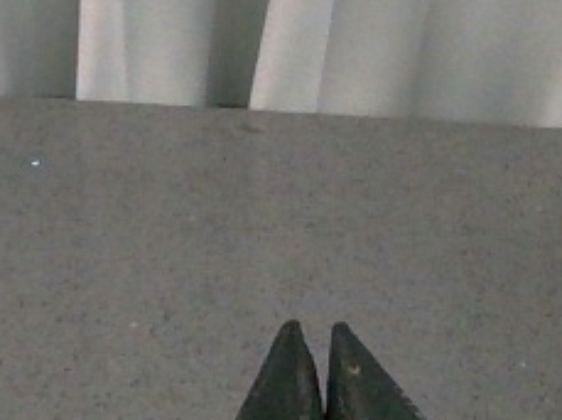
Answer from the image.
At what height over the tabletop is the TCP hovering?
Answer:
0.261m
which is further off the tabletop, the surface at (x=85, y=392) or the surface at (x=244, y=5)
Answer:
the surface at (x=244, y=5)
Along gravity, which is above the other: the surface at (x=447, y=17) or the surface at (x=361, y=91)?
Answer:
the surface at (x=447, y=17)
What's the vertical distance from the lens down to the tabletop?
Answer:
0.332m
